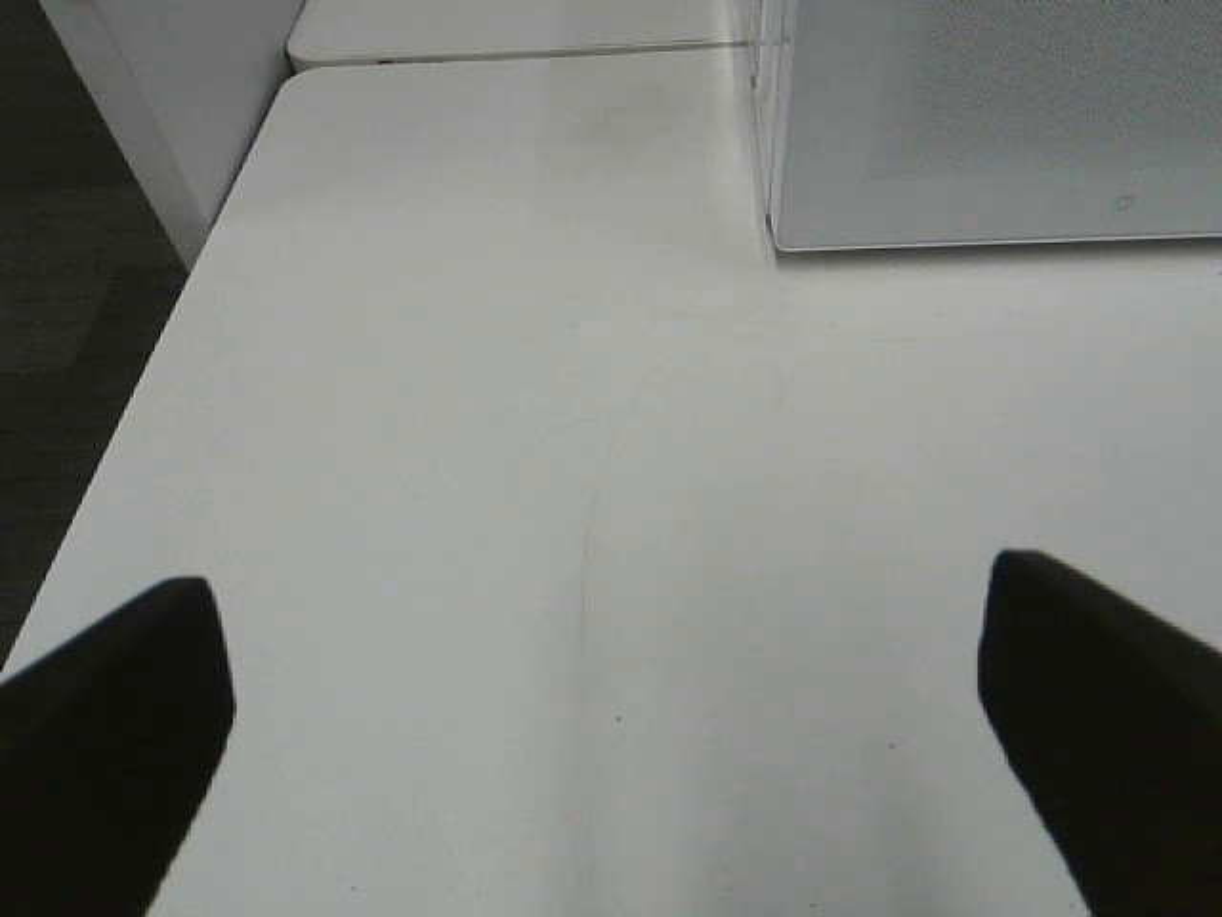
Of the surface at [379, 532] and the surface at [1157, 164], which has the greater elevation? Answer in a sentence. Of the surface at [379, 532] and the surface at [1157, 164], the surface at [1157, 164] is higher.
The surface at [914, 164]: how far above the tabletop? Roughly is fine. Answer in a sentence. Measured up from the tabletop, the surface at [914, 164] is at 7 centimetres.
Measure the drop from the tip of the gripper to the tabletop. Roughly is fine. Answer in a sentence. To bring its tips level with the tabletop, the hand must descend 25 centimetres.
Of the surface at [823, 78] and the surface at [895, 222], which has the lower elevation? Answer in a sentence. Of the surface at [823, 78] and the surface at [895, 222], the surface at [895, 222] is lower.
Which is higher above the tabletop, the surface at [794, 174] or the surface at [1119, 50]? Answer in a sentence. The one that's higher is the surface at [1119, 50].
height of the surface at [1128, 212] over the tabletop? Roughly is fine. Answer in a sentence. Measured up from the tabletop, the surface at [1128, 212] is at 3 centimetres.
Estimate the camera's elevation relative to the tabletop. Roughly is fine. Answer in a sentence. The camera is 36 centimetres above the tabletop.
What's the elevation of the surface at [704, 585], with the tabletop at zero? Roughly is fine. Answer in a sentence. Measured up from the tabletop, the surface at [704, 585] is at 0 centimetres.
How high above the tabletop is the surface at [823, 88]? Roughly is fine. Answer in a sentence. The surface at [823, 88] is 12 centimetres above the tabletop.
